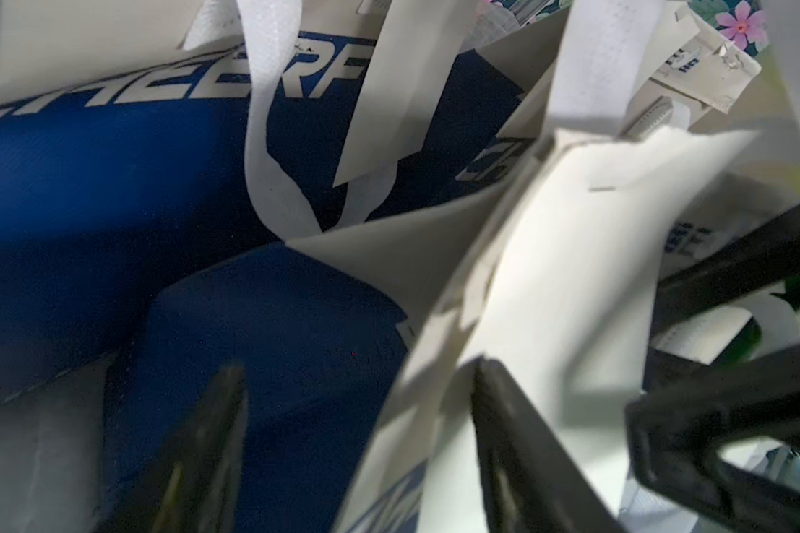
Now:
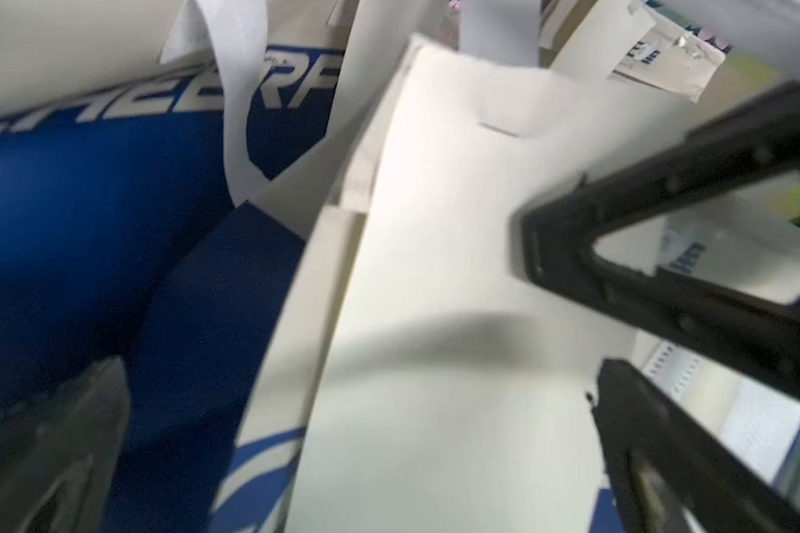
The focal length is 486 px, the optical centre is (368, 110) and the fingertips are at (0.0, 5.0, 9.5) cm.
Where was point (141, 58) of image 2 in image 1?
[162, 43]
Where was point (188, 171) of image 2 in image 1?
[199, 160]
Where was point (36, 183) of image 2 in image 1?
[39, 169]
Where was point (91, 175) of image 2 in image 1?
[97, 163]
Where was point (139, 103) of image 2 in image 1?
[154, 89]
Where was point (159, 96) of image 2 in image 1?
[176, 82]
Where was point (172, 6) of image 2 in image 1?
out of view
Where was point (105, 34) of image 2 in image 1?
[126, 17]
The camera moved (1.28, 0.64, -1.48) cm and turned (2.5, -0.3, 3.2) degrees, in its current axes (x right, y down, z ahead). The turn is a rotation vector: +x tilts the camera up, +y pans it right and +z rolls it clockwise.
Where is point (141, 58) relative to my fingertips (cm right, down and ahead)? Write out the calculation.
Match in image 1: (162, 43)
Lens distortion: small
Corrected for the turn = (162, 43) rotated by (-2.5, 0.3, -3.2) degrees = (163, 76)
Shift in x = 163 - 141 = 22 px
Pixels from centre = 163 - 368 = -205 px
Depth = (focal length * move right - pixels from centre * move ahead) / shift = (486 * 1.28 - (-205) * (-1.48)) / 22 = (622.08 - 303.4) / 22 = 318.68 / 22 = 14.5 cm
Right of the camera = (x - centre x) * depth / focal length = (141 - 368) * 14.5 / 486 = -6.8 cm
Down from the camera = (y - centre y) * depth / focal length = (58 - 110) * 14.5 / 486 = -1.6 cm
From the fingertips = (right, down, depth) - fingertips = (-6.8, -1.6, 14.5) - (0.0, 5.0, 9.5) = (-6.8, -6.6, 5.0) cm
Between the fingers? no
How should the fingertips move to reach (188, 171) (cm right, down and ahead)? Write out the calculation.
Match in image 1: (199, 160)
Lens distortion: small
Corrected for the turn = (199, 160) rotated by (-2.5, 0.3, -3.2) degrees = (205, 191)
Shift in y = 191 - 171 = 20 px
Pixels from centre = 191 - 110 = 81 px
Depth = (focal length * move down - pixels from centre * move ahead) / shift = (486 * 0.64 - 81 * (-1.48)) / 20 = (311.04 - (-119.88)) / 20 = 430.92 / 20 = 21.5 cm
Right of the camera: about -8.0 cm
Down from the camera: about 2.5 cm
From the fingertips = (right, down, depth) - fingertips = (-8.0, 2.5, 21.5) - (0.0, 5.0, 9.5) = (-8.0, -2.5, 12.0) cm
Between the fingers? no
